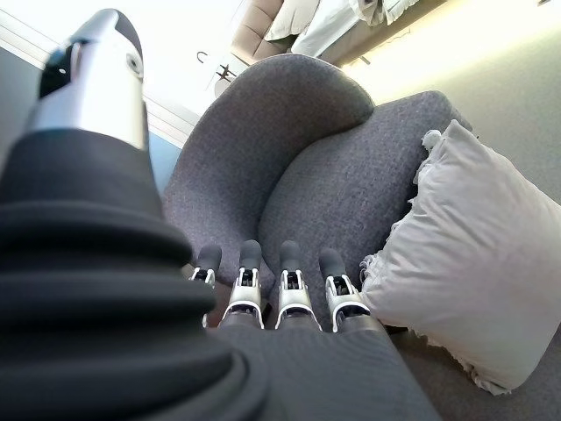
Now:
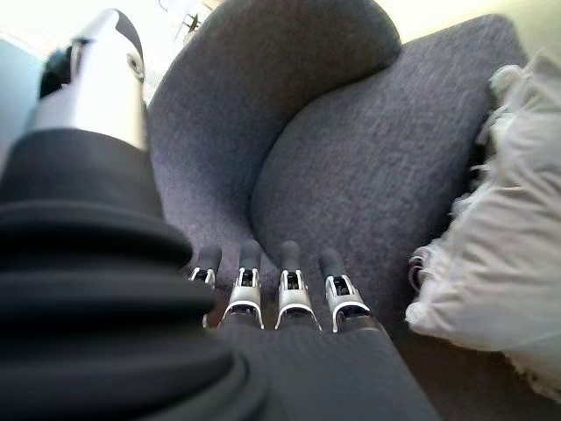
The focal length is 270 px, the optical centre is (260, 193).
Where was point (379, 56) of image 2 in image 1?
[356, 115]
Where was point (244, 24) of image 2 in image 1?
[259, 88]
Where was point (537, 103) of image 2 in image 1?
[446, 158]
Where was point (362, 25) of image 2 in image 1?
[341, 95]
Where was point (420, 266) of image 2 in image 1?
[365, 268]
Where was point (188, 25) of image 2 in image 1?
[220, 74]
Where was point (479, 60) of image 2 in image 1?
[414, 126]
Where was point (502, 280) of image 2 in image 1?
[411, 276]
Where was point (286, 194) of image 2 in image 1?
[285, 216]
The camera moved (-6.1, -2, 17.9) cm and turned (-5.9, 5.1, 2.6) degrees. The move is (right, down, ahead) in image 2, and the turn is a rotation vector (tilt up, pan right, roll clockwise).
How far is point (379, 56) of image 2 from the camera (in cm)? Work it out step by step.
Same point in image 1: (356, 115)
Lens distortion: small
Corrected for the turn = (356, 115) rotated by (5.9, -5.1, -2.6) degrees = (328, 83)
Shift in x = 328 - 379 = -51 px
Pixels from centre = 328 - 260 = 68 px
Depth = (focal length · move right - pixels from centre · move ahead) / shift = (270 · (-6.1) - 68 · 17.9) / (-51) = (-1647 - 1217.2) / (-51) = -2864.2 / (-51) = 56.2 cm
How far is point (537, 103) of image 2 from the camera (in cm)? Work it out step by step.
Same point in image 1: (446, 158)
Lens distortion: too large to triangulate
Estimated depth ≈ 35.5 cm
